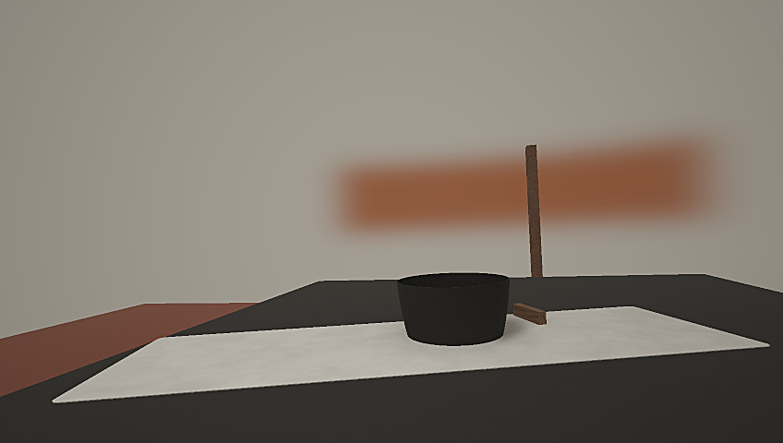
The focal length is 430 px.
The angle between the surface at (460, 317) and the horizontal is 81°.
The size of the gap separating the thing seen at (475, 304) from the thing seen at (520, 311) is 48 mm.
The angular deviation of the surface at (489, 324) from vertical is 11°.
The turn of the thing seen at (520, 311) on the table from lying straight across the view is 77°.
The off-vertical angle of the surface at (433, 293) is 4°.
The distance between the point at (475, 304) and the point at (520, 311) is 156 mm.
